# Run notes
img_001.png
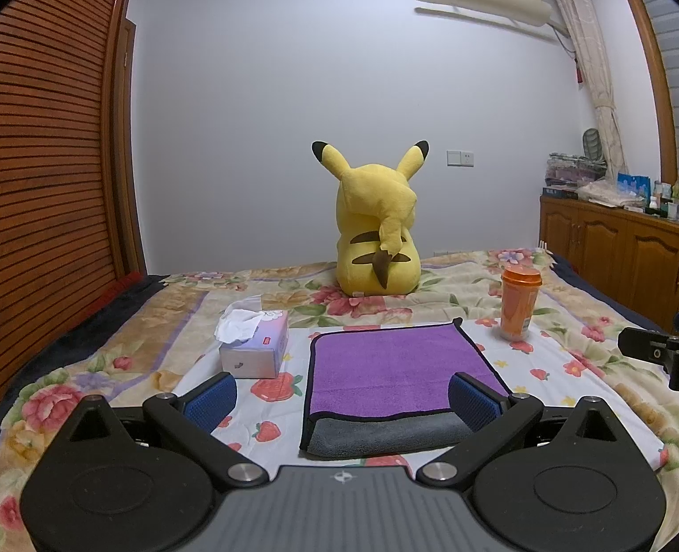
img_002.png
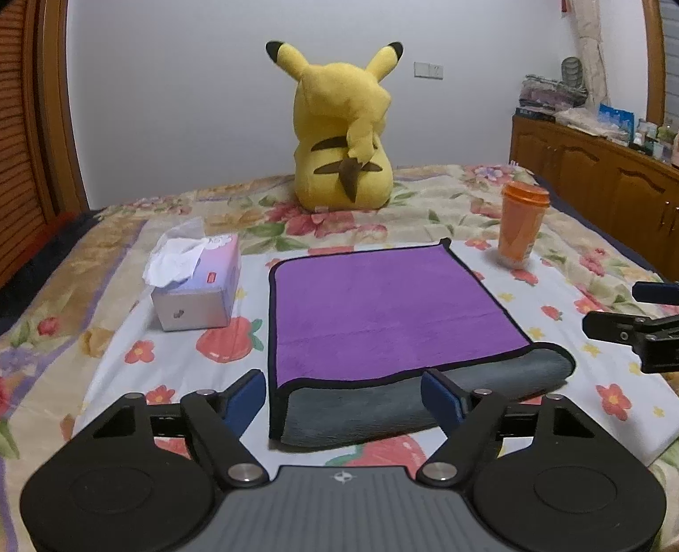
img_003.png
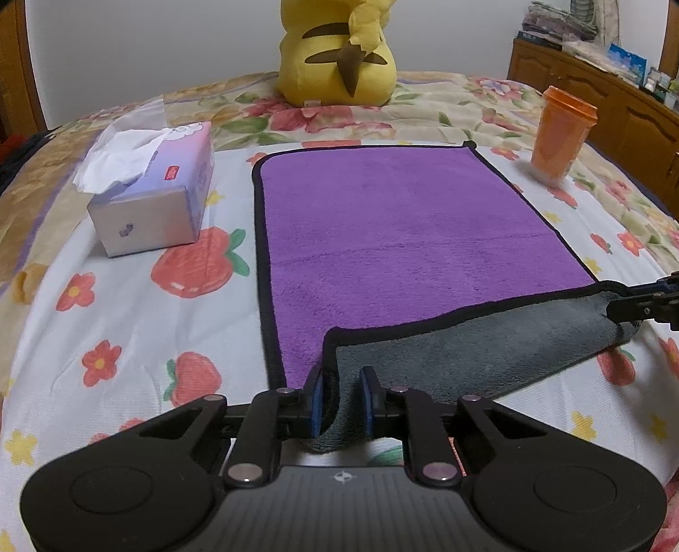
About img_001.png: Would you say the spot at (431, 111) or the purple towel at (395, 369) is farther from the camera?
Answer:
spot at (431, 111)
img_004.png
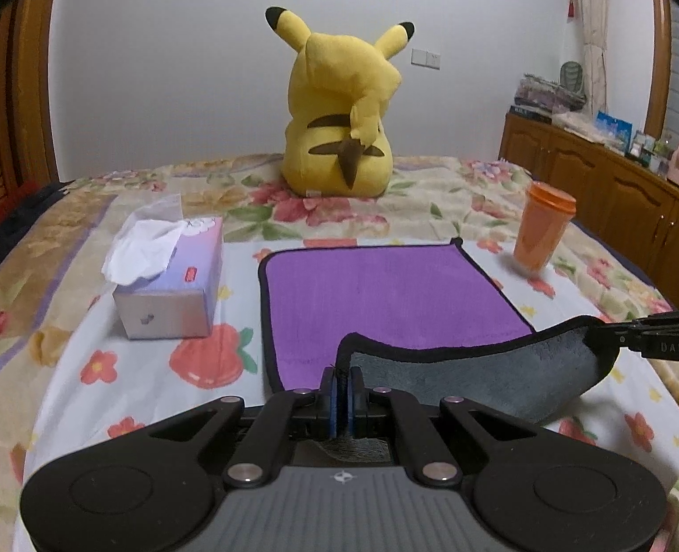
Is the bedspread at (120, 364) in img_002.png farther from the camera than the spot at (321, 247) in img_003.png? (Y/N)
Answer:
Y
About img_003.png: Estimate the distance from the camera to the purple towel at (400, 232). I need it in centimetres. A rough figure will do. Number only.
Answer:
27
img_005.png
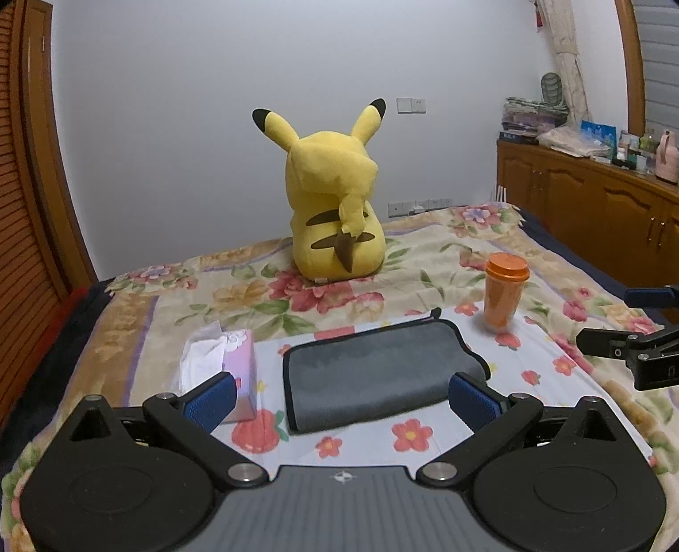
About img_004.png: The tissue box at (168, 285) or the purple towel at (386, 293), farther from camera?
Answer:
purple towel
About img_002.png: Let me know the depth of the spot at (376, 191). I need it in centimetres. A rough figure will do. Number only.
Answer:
73
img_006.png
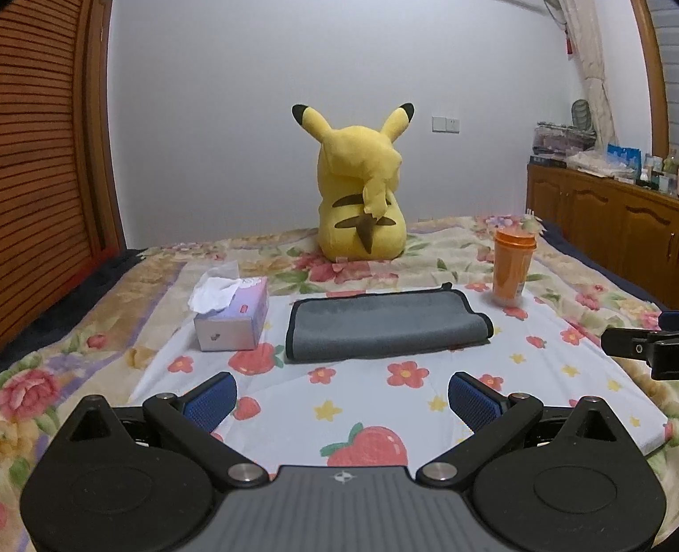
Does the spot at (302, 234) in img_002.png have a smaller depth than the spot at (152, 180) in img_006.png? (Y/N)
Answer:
Y
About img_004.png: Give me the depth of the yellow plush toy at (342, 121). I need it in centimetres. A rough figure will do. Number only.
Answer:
59
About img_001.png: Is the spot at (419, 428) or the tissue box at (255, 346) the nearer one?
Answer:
spot at (419, 428)
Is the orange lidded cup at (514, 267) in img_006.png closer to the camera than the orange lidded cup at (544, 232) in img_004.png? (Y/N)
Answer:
N
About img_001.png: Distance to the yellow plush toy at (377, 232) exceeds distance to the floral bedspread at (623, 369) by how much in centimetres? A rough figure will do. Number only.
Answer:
43
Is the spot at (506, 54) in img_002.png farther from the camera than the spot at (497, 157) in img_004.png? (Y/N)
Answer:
N
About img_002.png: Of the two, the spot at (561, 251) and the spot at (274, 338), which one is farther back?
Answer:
spot at (561, 251)
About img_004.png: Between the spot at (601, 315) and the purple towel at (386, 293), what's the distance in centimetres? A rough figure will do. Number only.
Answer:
34
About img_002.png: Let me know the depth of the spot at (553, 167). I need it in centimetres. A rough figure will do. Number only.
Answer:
143
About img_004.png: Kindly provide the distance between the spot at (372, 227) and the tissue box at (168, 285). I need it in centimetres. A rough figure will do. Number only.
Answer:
38
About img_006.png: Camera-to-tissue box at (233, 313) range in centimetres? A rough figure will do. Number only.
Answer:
45
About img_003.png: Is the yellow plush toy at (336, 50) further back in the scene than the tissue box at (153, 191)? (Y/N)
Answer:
Y
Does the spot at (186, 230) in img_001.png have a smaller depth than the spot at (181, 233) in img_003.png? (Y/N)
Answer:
N
